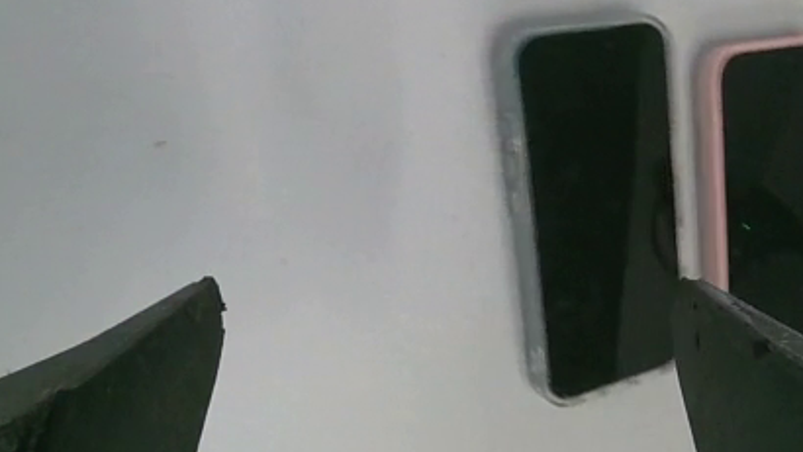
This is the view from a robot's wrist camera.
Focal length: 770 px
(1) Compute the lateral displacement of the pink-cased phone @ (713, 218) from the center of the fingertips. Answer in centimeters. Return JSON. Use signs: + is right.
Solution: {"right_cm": 11.4}
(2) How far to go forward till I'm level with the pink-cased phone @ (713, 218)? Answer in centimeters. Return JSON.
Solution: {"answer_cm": 12.5}
